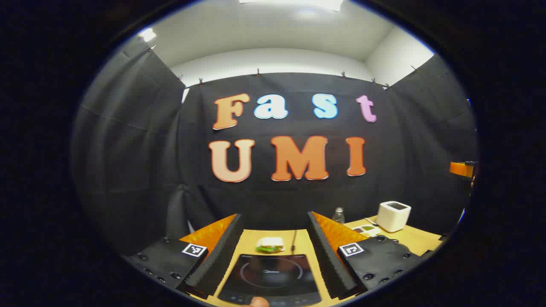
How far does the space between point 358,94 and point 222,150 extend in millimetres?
1238

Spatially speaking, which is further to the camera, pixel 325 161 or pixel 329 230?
pixel 325 161

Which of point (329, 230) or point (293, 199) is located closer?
point (329, 230)

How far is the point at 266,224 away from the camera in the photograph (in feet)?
2.701

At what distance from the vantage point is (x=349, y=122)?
87.9cm

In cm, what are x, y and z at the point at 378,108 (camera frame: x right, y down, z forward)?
(95.8, -48.7, 88.9)

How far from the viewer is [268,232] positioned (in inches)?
28.45

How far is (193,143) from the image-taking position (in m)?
0.893

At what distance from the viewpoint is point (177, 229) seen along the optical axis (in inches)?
23.87

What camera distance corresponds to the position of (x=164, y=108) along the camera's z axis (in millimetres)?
660

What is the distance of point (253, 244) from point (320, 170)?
646mm

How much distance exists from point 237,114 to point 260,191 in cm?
62.6

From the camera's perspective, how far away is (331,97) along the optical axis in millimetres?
906

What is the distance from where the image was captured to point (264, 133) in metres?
0.881

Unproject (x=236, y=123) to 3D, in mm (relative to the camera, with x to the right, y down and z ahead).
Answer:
(-253, -264, 905)

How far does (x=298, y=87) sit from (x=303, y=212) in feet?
3.447
